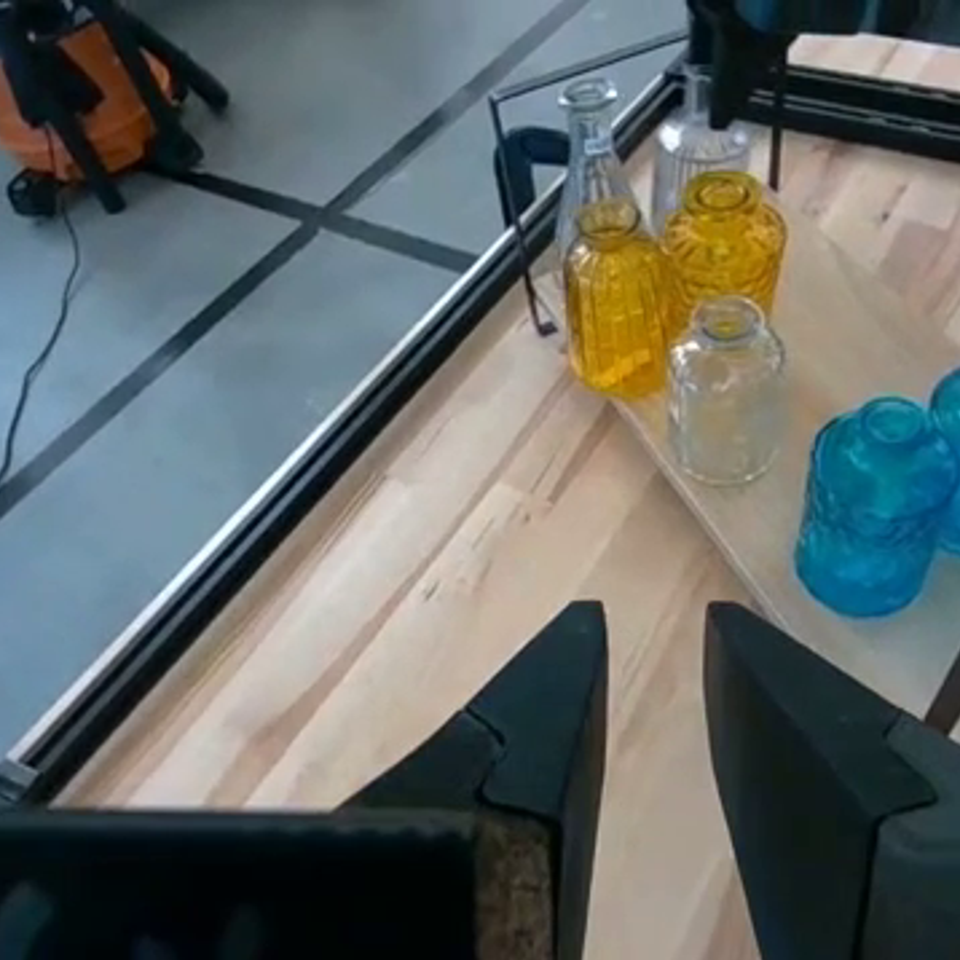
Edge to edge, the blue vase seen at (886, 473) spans 6 cm.
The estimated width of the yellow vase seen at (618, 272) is 7 cm.
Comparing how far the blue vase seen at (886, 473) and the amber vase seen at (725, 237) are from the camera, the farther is the amber vase.
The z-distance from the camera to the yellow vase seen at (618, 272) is 47 cm.
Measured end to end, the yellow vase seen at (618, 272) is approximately 11 cm.
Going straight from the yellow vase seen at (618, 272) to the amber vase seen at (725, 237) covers 6 cm.
